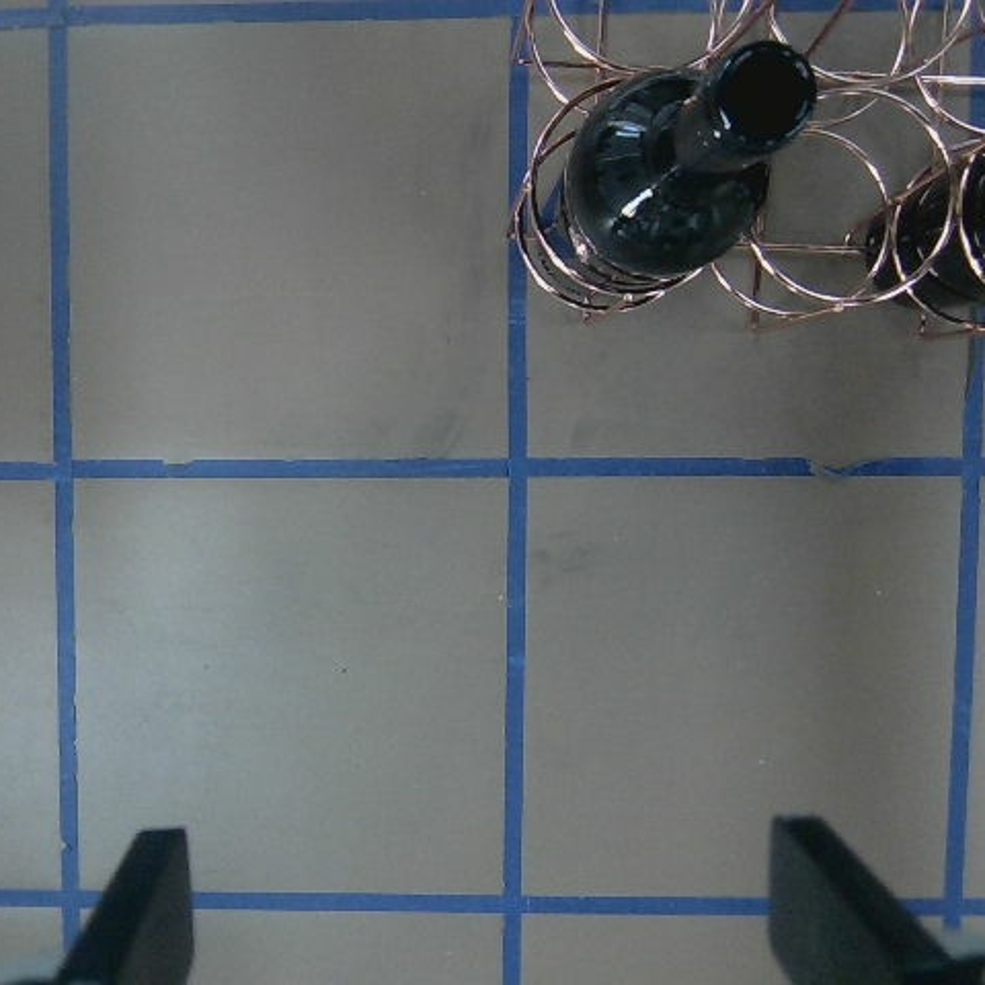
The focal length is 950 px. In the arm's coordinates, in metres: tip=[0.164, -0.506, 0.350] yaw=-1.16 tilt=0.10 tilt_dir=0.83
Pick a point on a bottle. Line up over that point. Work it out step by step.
Bottle: at (665, 179)
Where the gripper would land: (454, 597)
Offset right in the image ≈ 0.070 m
Offset up in the image ≈ 0.158 m
Image right, in the arm's axes = (cos(yaw), sin(yaw)) = (cos(-1.16), sin(-1.16)) = (0.399, -0.917)
Image up, in the arm's axes = (-sin(yaw), cos(yaw)) = (0.917, 0.399)
Move = offset right × image right + offset up × image up = 0.070 × (0.399, -0.917) + 0.158 × (0.917, 0.399) = (0.173, -0.001) m
Goal = tip + move = (0.164, -0.506) + (0.173, -0.001) = (0.337, -0.507) m
Distance to move = √(0.173² + (-0.001)²) = 0.173 m
Lined up before moving (within 0.02 m)? 0.173 ≥ 0.02, so no
